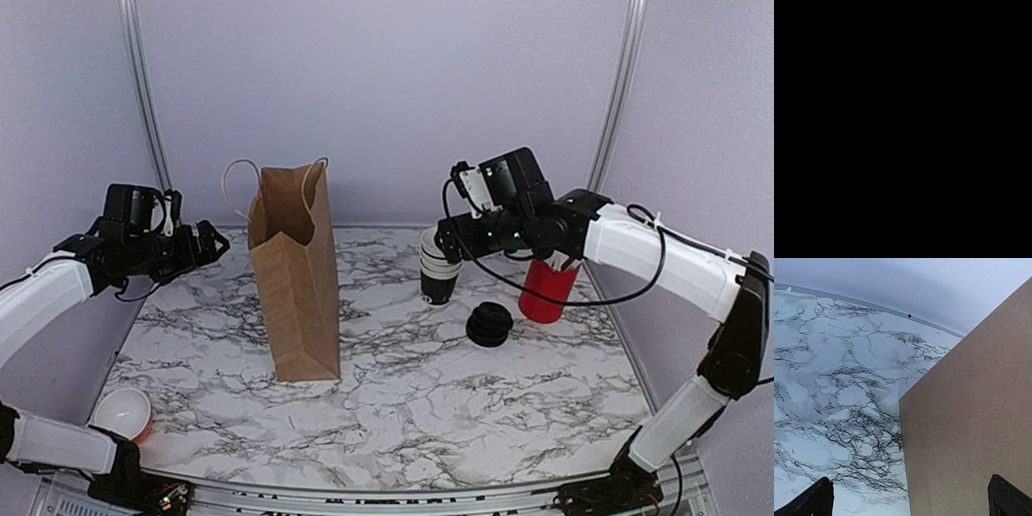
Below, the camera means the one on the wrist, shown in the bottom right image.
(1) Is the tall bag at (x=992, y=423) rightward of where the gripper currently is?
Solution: Yes
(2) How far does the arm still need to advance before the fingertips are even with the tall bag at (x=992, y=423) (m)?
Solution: Along where the gripper points, the separation between its tips and the tall bag at (x=992, y=423) is 0.071 m.
